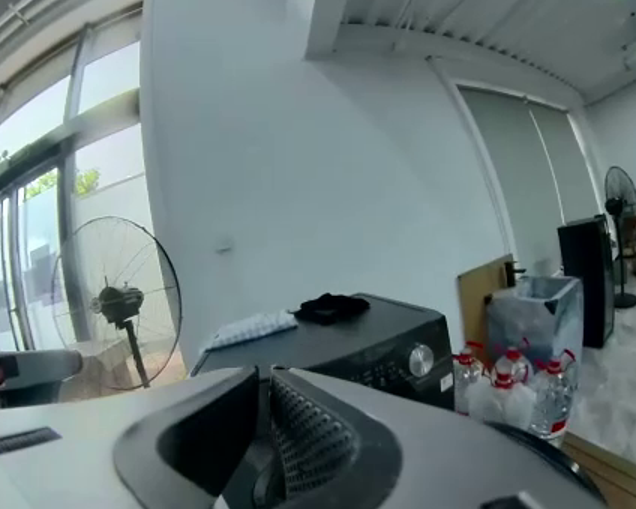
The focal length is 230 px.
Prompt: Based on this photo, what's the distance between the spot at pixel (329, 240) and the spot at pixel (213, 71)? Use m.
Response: ~1.32 metres

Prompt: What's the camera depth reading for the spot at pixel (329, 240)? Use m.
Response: ~1.23 metres

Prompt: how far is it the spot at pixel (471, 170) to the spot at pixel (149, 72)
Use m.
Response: ~2.37 metres

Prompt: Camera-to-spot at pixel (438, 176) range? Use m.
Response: ~1.44 metres

